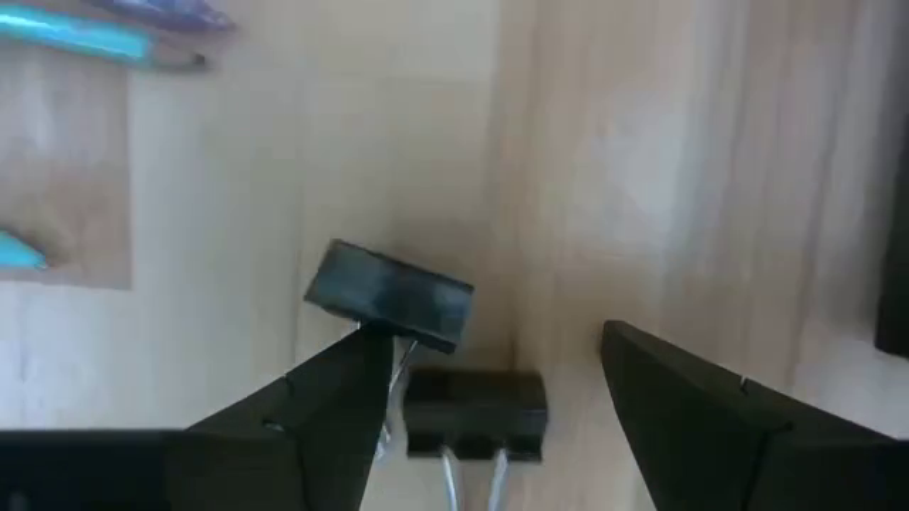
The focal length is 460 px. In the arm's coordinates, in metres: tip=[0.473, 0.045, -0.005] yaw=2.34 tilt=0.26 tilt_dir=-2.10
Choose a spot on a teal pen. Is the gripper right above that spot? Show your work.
Teal pen: at (51, 29)
Where the gripper would land: (498, 331)
Offset right in the image ≈ -0.102 m
Offset up in the image ≈ 0.071 m
Image right, in the arm's axes = (cos(yaw), sin(yaw)) = (cos(2.34), sin(2.34)) = (-0.696, 0.718)
Image up, in the arm's axes = (-sin(yaw), cos(yaw)) = (-0.718, -0.696)
Move = offset right · image right + offset up · image up = -0.102 · (-0.696, 0.718) + 0.071 · (-0.718, -0.696) = (0.020, -0.123) m
Target = tip + move = (0.473, 0.045) + (0.020, -0.123) = (0.493, -0.078) m
Distance to move = √(0.020² + (-0.123)²) = 0.125 m
Lined up (within 0.02 m)? 0.125 ≥ 0.02, so no
